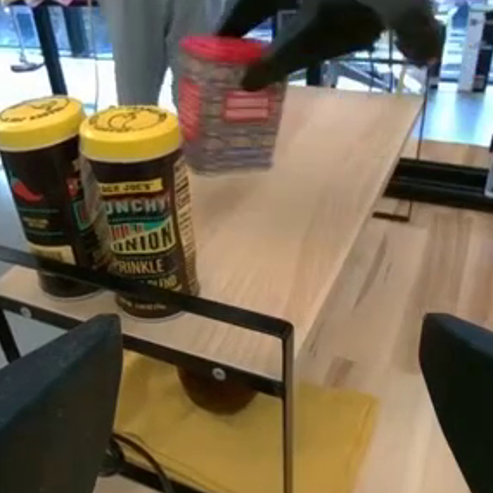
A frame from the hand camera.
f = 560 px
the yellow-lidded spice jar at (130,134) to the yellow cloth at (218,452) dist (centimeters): 24.9
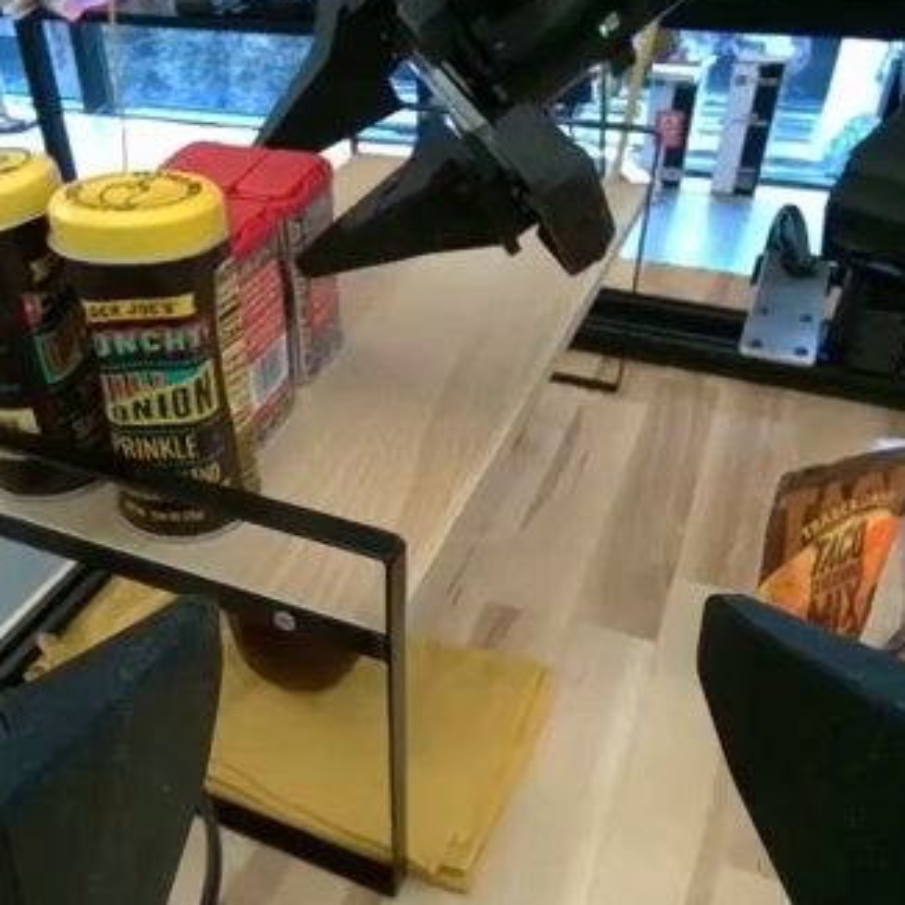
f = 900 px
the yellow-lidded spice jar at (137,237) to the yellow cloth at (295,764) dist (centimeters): 24.4
